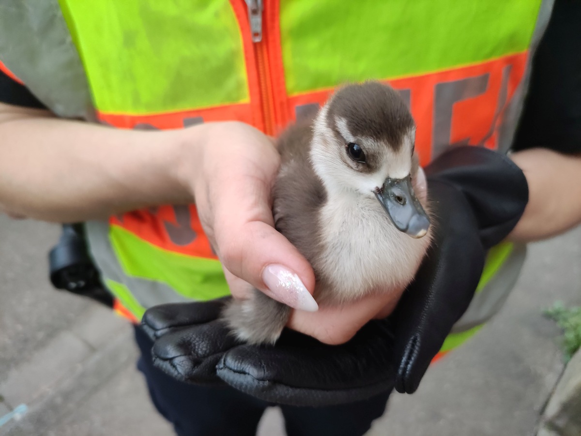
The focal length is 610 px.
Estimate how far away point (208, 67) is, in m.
0.235
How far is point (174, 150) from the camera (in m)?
0.239
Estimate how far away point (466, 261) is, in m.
0.235
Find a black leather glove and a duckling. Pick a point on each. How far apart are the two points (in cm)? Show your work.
Black leather glove: at (380, 344), depth ~ 24.7 cm
Duckling: at (345, 204), depth ~ 22.9 cm
Difference in the image plane ~ 5.9 cm
Depth difference = 24.7 - 22.9 = 1.8 cm
Total distance = sqrt(difference in the image plane**2 + depth difference**2) = sqrt(5.9**2 + 1.8**2) = 6.2 cm
